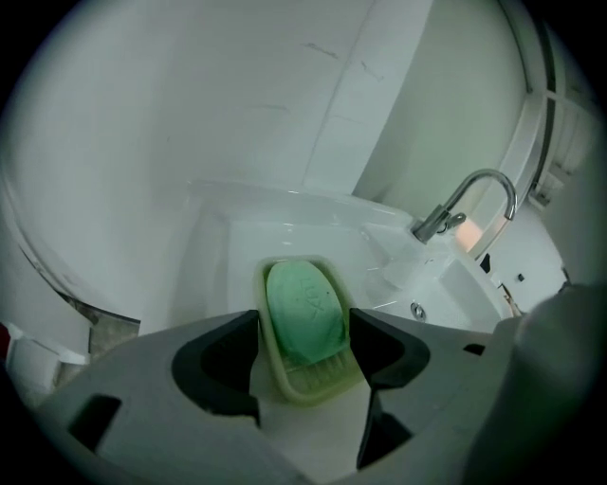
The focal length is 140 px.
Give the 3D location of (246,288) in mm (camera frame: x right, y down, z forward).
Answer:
(-52, 41, 119)

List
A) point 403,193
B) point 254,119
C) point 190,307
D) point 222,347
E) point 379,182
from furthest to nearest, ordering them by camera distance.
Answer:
point 403,193
point 379,182
point 254,119
point 190,307
point 222,347

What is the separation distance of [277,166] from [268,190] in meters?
0.04

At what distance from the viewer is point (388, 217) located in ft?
0.97

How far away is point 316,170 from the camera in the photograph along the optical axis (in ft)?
0.67

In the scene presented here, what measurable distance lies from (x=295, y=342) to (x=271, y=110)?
9.26 inches

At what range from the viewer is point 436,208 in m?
0.29

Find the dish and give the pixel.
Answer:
[308, 384]

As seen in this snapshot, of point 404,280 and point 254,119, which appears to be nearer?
point 254,119

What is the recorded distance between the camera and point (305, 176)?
0.21 m

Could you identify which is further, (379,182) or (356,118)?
(379,182)

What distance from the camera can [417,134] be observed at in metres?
0.32

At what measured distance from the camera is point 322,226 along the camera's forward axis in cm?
23.3

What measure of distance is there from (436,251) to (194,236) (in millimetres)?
548

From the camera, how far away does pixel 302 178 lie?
207mm

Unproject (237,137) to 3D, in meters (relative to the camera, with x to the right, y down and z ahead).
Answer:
(-0.084, -0.132, 0.148)

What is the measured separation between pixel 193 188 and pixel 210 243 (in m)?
0.08

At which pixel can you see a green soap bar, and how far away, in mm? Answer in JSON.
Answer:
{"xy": [303, 312], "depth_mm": 92}

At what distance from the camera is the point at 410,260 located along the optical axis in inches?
10.80
